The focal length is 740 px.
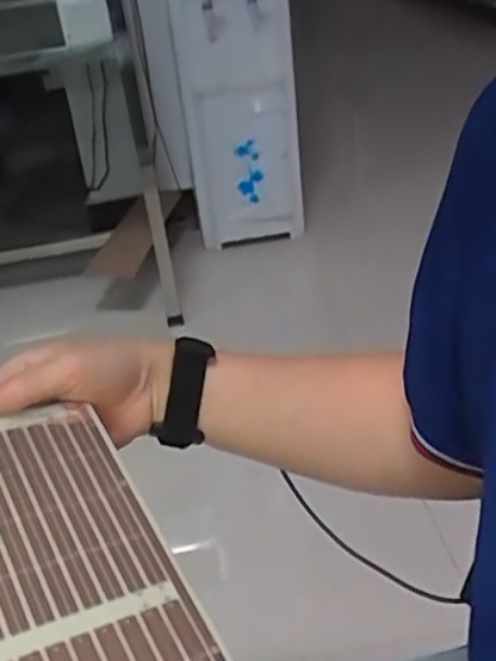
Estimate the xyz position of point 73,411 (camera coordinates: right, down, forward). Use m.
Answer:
(-0.098, 0.045, 0.411)

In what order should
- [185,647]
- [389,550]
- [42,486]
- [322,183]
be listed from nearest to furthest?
1. [185,647]
2. [42,486]
3. [389,550]
4. [322,183]

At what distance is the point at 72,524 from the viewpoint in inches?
13.94

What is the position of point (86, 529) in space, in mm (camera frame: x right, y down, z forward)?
(-79, 97, 354)

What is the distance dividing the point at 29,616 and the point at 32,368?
14.4 centimetres

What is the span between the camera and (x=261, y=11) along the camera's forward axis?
66.45 inches

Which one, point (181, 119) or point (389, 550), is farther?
point (181, 119)

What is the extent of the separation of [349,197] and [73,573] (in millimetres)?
1730

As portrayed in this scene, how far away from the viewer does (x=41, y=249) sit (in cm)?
178.5

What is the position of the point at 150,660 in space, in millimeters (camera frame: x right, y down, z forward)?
(-42, 143, 314)

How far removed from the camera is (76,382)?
1.344ft

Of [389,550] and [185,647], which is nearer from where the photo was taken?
[185,647]

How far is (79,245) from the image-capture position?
1801mm

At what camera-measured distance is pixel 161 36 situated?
1706mm

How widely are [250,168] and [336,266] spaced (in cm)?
34.5

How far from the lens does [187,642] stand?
32.5 centimetres

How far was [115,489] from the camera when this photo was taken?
0.38m

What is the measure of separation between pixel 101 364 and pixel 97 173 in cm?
161.1

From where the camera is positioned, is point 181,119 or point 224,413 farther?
point 181,119

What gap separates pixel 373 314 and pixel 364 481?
1517 millimetres

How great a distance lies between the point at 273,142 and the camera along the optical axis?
70.22 inches

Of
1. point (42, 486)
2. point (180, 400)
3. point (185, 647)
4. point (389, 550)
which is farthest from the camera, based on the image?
point (389, 550)

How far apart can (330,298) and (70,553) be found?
64.14 inches
